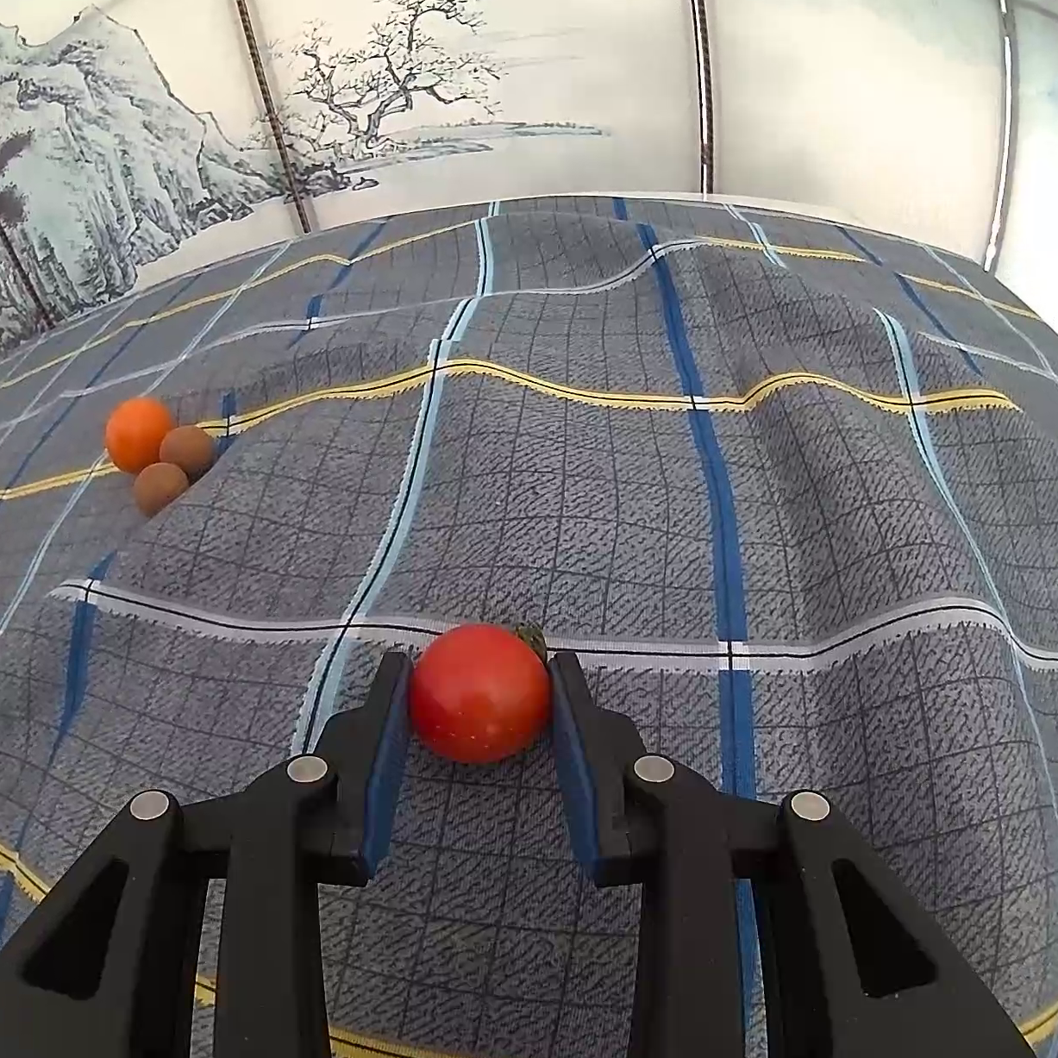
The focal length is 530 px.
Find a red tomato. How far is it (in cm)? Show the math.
Pixel: (478, 691)
Opposite edges: (410, 694), (551, 694)
Apparent span = 551 − 410 = 141 px
True span ≈ 3.0 cm
Distance = focal length × true span ÷ apparent span = 530 × 3.0 ÷ 141 = 11.3 cm
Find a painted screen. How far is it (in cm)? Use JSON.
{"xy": [387, 101], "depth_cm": 44.6}
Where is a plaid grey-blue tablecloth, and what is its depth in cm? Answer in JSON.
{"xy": [647, 481], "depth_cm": 16.7}
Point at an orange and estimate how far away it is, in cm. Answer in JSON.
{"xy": [138, 432], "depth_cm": 20.3}
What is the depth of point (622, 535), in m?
0.155
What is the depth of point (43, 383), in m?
0.375
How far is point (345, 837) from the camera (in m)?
0.067
